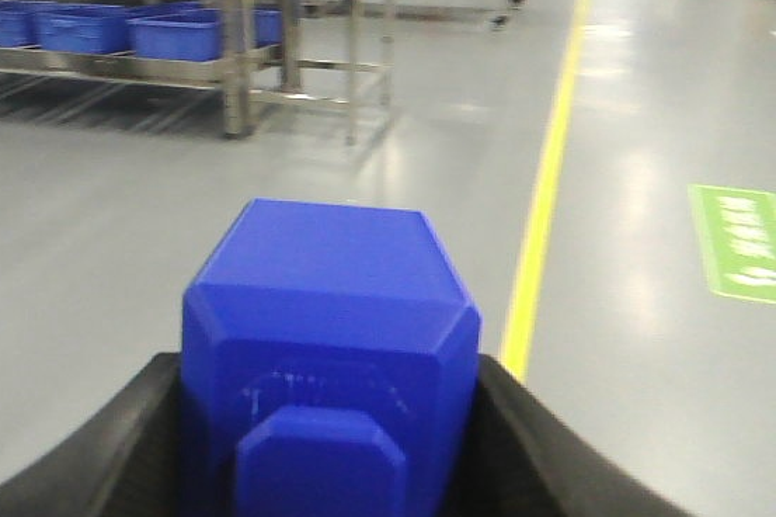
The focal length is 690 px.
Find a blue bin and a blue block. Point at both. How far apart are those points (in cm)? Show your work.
Blue bin: at (184, 35), depth ≈ 283.7 cm
Blue block: at (331, 319), depth ≈ 10.5 cm
Offset in the image plane ≈ 99.5 cm
Depth offset = 283.7 - 10.5 = 273.2 cm
Total distance = √(offset in the image plane² + depth offset²) = √(99.5² + 273.2²) = 290.8 cm
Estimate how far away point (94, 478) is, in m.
0.080
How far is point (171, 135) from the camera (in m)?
3.106
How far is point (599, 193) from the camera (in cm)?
249.6
